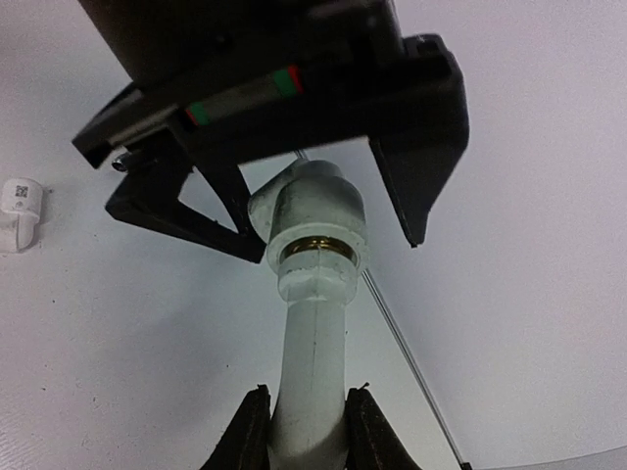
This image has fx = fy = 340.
Estimate the distance between the camera and the white pipe @ column 313, row 344. Use a full sentence. -> From where the picture was taken, the white pipe @ column 313, row 344 is about 3.5 in away.
How far away from the viewer does the collared elbow @ column 316, row 230 sit? Use a full sentence. -> The z-distance from the camera to the collared elbow @ column 316, row 230 is 4.5 in.
Answer this for the image: the spot at pixel column 216, row 404 closer to the camera than the spot at pixel column 349, row 291? -> no
closer one? the spot at pixel column 306, row 315 / the spot at pixel column 188, row 57
Use a full sentence. -> Of the spot at pixel column 188, row 57 and the spot at pixel column 306, row 315, the one nearer the lens is the spot at pixel column 188, row 57.
How far into the scene is the spot at pixel column 159, row 247, counting from the camera? Use a full sentence. -> In camera coordinates, the spot at pixel column 159, row 247 has a depth of 12.4 in.
Please determine how far apart the spot at pixel column 142, row 320 and the collared elbow @ column 316, row 230 are. Reply in plain English. -> Straight-line distance, the spot at pixel column 142, row 320 to the collared elbow @ column 316, row 230: 9.2 in.
Would you say the spot at pixel column 142, row 320 sits under 20 in away from the camera? -> yes
